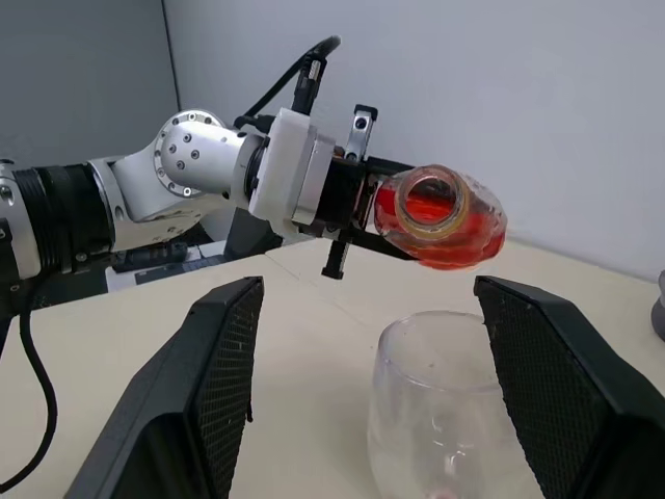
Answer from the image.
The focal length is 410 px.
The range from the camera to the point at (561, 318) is 0.07 metres.
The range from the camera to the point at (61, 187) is 0.23 metres.
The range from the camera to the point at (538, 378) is 0.07 metres.
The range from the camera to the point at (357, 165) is 0.22 metres.
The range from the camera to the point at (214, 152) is 0.24 metres.
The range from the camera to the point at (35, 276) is 0.23 metres.
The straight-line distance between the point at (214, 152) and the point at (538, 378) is 0.21 metres.
